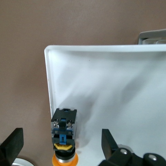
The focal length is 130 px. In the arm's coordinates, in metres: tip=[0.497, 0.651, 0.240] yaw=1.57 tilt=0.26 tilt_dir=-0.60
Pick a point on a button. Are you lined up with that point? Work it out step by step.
Button: at (63, 138)
Going straight down, the gripper lands at: (65, 126)
Error right in the image ≈ -0.003 m
Error up in the image ≈ -0.020 m
Image right, in the arm's axes = (cos(yaw), sin(yaw)) = (cos(1.57), sin(1.57)) = (0.001, 1.000)
Image up, in the arm's axes = (-sin(yaw), cos(yaw)) = (-1.000, 0.001)
Move = error right · image right + error up · image up = -0.003 · (0.001, 1.000) + (-0.020) · (-1.000, 0.001) = (0.020, -0.003) m
Target = tip + move = (0.497, 0.651) + (0.020, -0.003) = (0.517, 0.648) m
Distance to move = √(0.020² + (-0.003)²) = 0.02022 m
Lined up (within 0.02 m)? 0.02022 ≥ 0.02, so no
